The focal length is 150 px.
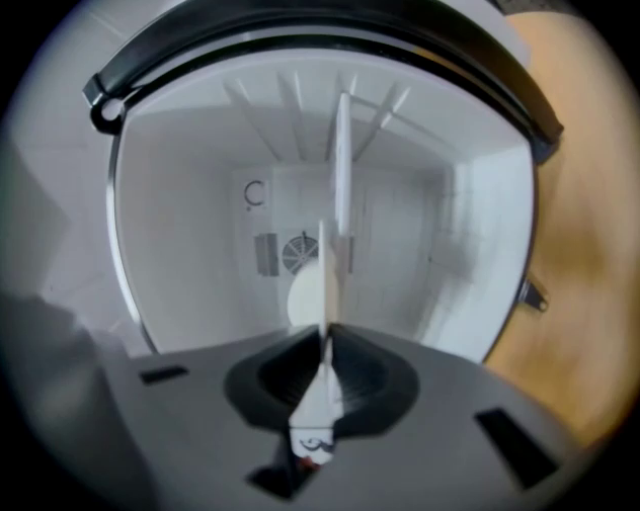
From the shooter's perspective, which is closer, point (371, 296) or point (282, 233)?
point (282, 233)

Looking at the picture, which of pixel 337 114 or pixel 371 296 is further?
pixel 371 296

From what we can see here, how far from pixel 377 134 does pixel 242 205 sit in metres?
0.245

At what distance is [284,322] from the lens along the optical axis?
325 mm

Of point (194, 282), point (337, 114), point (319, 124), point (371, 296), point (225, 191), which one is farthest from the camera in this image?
point (371, 296)

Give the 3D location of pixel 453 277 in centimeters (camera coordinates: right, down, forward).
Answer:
(21.4, 3.7, 19.7)

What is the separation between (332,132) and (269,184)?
0.503ft

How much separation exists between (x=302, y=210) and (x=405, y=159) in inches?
7.51

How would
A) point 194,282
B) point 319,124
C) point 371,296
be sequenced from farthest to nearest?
point 371,296 → point 194,282 → point 319,124

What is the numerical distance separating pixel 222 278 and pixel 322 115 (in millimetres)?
266

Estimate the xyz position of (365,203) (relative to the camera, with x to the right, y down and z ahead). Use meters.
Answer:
(0.082, -0.094, 0.260)

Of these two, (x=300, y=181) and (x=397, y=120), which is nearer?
(x=397, y=120)

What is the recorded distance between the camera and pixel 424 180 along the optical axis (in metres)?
0.244

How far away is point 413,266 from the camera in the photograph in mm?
289

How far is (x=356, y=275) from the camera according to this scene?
0.294 metres

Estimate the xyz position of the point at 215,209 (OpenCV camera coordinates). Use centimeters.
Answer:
(-16.5, -7.1, 20.6)

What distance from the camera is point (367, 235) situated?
27.4 centimetres

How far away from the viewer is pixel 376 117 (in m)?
0.104

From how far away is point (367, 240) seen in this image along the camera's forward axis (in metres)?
0.277

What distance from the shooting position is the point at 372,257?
285 millimetres

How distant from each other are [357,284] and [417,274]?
0.132 m

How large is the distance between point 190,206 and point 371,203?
0.280 m

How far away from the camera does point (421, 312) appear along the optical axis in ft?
0.890
